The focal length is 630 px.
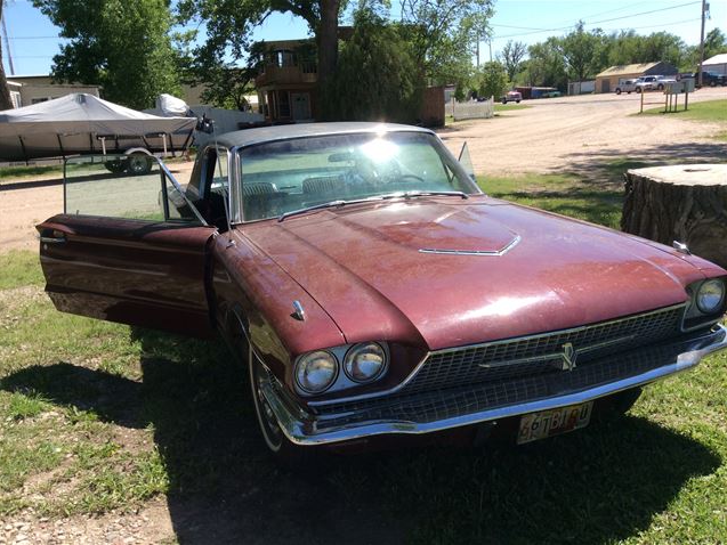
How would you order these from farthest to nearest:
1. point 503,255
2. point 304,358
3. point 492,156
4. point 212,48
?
point 212,48 → point 492,156 → point 503,255 → point 304,358

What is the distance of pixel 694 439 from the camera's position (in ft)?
10.1

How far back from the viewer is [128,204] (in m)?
4.29

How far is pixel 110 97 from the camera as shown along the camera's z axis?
107 feet

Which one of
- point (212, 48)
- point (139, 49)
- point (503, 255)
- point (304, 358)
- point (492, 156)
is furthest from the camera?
point (212, 48)

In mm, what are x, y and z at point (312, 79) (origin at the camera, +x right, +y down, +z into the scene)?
(-3185, -12000, 39341)

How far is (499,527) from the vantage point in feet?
8.27

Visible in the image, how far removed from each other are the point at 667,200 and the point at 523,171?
8369mm

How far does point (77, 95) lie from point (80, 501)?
1777 cm

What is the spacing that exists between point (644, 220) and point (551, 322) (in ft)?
12.1

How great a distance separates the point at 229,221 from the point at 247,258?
674 millimetres

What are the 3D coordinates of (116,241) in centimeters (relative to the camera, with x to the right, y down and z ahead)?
(-147, -19, 379)

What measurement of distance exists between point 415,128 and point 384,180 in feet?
2.17

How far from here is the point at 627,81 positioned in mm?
74715

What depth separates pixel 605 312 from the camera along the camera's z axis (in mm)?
2417

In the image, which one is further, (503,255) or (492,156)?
(492,156)

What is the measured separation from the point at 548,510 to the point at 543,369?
617mm

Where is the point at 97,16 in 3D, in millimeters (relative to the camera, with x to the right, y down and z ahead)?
(-13062, -12586, 31145)

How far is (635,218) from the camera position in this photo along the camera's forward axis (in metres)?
5.67

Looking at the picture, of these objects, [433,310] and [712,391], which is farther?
[712,391]

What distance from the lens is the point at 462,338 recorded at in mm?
2237

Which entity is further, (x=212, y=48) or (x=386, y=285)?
(x=212, y=48)

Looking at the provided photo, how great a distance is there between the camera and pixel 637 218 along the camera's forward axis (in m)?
5.62
